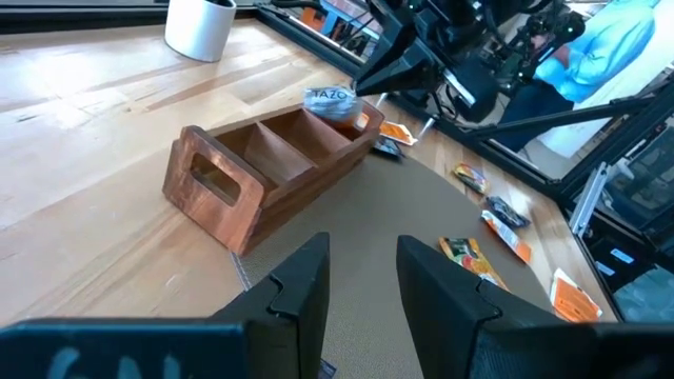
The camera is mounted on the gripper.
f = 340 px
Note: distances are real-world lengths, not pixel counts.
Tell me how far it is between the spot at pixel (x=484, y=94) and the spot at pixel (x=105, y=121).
32.3 centimeters
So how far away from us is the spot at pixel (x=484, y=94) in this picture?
29.7 centimeters
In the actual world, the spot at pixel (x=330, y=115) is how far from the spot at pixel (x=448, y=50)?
12.9 centimeters
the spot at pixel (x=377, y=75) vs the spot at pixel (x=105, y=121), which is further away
the spot at pixel (x=377, y=75)
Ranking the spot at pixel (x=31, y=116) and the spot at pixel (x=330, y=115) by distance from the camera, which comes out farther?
the spot at pixel (x=330, y=115)
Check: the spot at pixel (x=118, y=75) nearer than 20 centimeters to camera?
no
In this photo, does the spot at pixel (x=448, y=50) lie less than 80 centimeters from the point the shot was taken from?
yes
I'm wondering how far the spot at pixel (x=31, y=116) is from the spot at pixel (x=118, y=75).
10.6 centimeters
